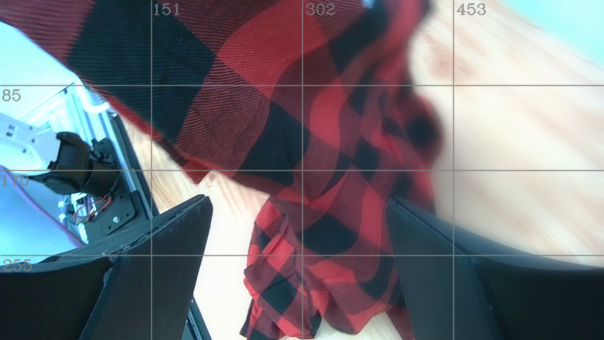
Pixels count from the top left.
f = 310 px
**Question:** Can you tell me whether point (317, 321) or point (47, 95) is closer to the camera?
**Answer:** point (317, 321)

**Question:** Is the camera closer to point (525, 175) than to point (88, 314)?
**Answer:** no

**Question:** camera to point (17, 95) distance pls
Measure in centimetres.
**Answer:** 72.5

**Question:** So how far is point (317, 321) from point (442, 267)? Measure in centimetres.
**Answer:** 37.1

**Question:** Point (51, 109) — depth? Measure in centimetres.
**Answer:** 70.1

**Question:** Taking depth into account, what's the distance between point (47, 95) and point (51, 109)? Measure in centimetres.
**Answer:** 5.3

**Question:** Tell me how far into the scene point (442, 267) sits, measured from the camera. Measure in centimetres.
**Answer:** 9.0

